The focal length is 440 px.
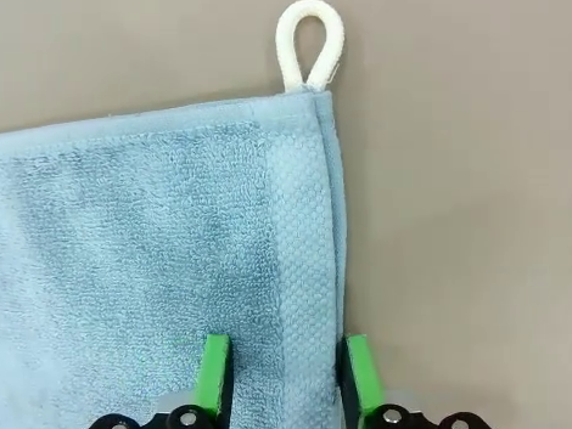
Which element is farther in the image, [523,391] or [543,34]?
[523,391]

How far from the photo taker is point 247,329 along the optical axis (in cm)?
14.6

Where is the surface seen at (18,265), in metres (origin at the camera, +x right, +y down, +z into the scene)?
(-0.110, 0.020, 0.159)

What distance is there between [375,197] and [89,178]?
0.325 feet

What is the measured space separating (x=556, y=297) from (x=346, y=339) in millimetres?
84

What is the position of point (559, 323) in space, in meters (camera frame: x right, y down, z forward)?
(0.107, 0.041, 0.145)

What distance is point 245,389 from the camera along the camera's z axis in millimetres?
141

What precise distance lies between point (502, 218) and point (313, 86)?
0.254 feet

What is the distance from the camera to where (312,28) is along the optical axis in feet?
0.44

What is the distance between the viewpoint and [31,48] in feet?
0.47

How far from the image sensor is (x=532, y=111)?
13.2 centimetres

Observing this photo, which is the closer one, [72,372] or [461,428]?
[461,428]

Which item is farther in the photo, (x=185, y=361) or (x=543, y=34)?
(x=185, y=361)

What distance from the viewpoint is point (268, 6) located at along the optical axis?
13.4cm

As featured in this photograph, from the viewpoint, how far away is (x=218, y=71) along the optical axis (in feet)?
0.46

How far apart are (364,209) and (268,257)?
3.5 centimetres

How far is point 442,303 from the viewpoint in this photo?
0.486 feet
